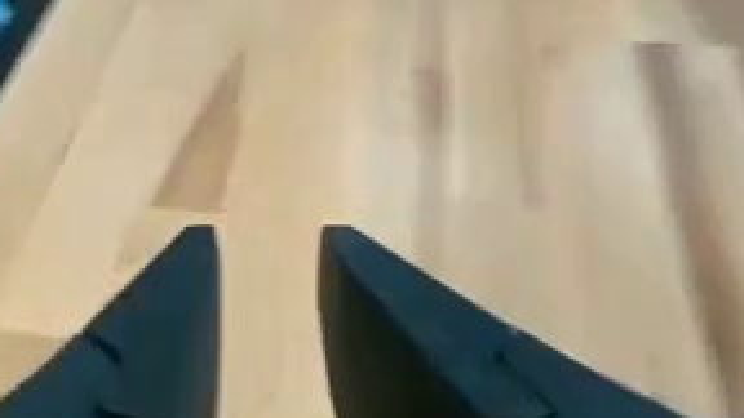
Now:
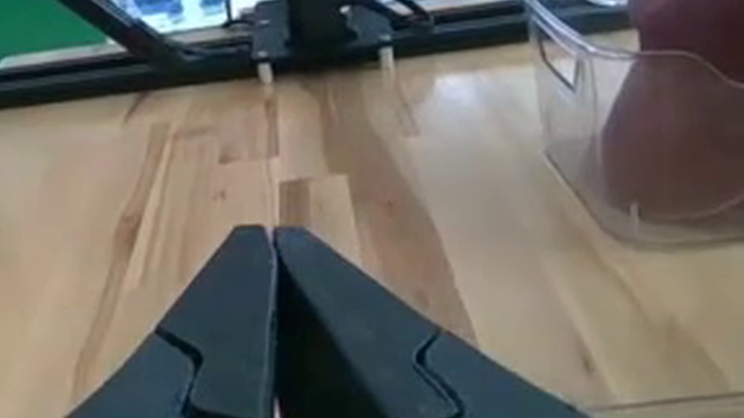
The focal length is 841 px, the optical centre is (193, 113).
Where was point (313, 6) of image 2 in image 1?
out of view
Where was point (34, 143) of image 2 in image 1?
out of view
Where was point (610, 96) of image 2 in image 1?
out of view
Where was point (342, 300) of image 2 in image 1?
on the gripper
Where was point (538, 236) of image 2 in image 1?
out of view
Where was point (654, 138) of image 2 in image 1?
out of view
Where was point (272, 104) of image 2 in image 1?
out of view
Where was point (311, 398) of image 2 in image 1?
on the gripper
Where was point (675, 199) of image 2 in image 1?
out of view
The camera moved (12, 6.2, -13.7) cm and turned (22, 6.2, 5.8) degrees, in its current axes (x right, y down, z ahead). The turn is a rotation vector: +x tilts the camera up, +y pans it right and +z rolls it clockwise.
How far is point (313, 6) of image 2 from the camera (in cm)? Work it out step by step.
Match in image 1: out of view, so can't triangulate
Estimated depth ~ 76.2 cm
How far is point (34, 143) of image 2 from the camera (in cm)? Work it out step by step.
Match in image 1: out of view, so can't triangulate
Estimated depth ~ 71.3 cm
